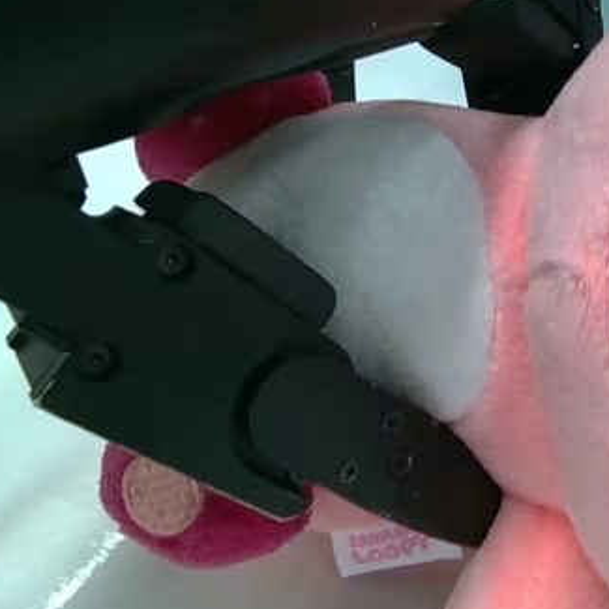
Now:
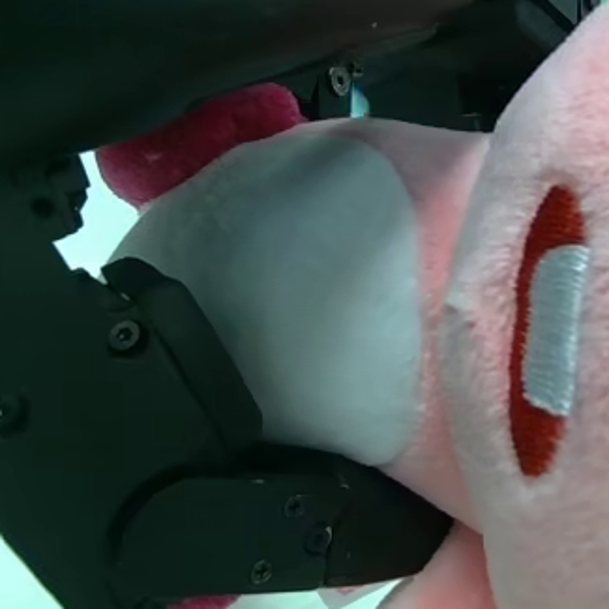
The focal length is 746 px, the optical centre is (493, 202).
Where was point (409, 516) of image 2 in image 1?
on the gripper
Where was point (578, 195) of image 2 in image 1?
moved
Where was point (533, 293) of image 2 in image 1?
moved
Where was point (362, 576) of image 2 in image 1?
on the gripper
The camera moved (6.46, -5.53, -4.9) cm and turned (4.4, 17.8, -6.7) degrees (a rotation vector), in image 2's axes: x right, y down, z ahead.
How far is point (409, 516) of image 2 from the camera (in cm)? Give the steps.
Match in image 1: it moves with the camera, so can't triangulate
Depth ≈ 9.7 cm
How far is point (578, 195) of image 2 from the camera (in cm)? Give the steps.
Match in image 1: it moved, so can't triangulate
Depth ≈ 7.3 cm
